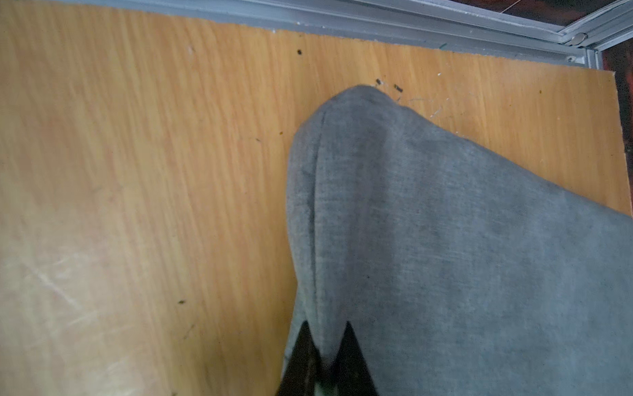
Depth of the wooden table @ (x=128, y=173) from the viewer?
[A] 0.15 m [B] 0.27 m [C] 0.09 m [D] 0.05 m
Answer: [C] 0.09 m
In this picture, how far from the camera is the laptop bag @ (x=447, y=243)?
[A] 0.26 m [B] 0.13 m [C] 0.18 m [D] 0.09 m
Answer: [B] 0.13 m
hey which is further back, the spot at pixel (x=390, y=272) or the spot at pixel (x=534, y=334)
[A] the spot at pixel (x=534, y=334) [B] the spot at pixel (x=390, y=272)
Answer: [A] the spot at pixel (x=534, y=334)
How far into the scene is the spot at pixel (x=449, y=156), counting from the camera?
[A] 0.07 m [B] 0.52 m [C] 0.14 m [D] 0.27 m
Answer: [C] 0.14 m
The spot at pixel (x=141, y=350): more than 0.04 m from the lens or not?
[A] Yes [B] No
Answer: [A] Yes
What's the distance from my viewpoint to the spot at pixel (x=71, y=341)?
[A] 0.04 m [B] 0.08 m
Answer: [B] 0.08 m
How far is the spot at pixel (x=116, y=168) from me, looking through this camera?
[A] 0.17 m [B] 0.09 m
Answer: [B] 0.09 m
